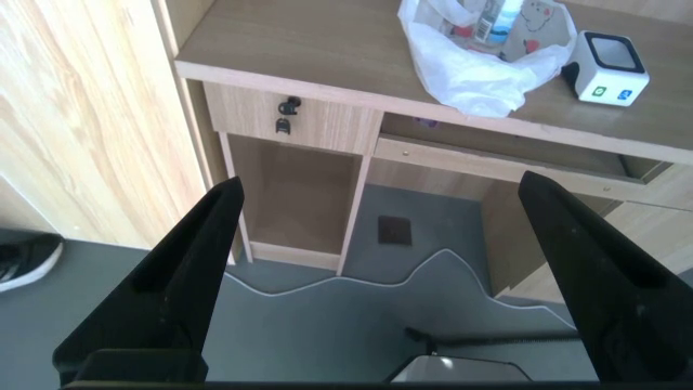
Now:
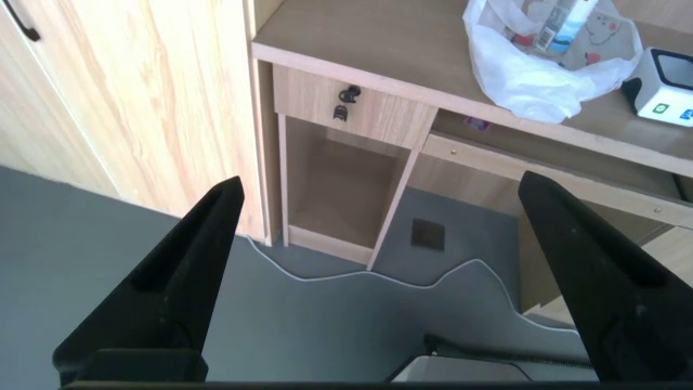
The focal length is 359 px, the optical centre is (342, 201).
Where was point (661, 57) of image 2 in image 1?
[594, 40]
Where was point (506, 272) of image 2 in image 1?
[474, 258]
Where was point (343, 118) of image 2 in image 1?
[287, 131]
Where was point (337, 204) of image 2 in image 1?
[298, 212]
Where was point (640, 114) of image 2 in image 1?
[581, 98]
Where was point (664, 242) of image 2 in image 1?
[615, 217]
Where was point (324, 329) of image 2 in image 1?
[299, 344]
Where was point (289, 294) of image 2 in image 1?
[259, 312]
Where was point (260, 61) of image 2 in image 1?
[188, 79]
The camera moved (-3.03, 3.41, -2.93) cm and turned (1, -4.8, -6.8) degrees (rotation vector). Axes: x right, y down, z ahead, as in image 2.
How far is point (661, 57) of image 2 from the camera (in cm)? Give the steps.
In image 1: (594, 40)
Lens distortion: small
Corrected for the turn = (594, 40) rotated by (-1, 4.8, 6.8) degrees = (658, 71)
Shift in y = 71 - 57 = 14 px
Pixels from centre = 71 - 201 = -130 px
Depth = (focal length * move down - pixels from centre * move ahead) / shift = (359 * 3.41 - (-130) * (-2.93)) / 14 = (1224.19 - 380.9) / 14 = 843.29 / 14 = 60.2 cm
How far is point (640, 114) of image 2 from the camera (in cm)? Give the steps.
In image 1: (581, 98)
Lens distortion: small
Corrected for the turn = (581, 98) rotated by (-1, 4.8, 6.8) degrees = (637, 131)
Shift in y = 131 - 114 = 17 px
Pixels from centre = 131 - 201 = -70 px
Depth = (focal length * move down - pixels from centre * move ahead) / shift = (359 * 3.41 - (-70) * (-2.93)) / 17 = (1224.19 - 205.1) / 17 = 1019.09 / 17 = 59.9 cm
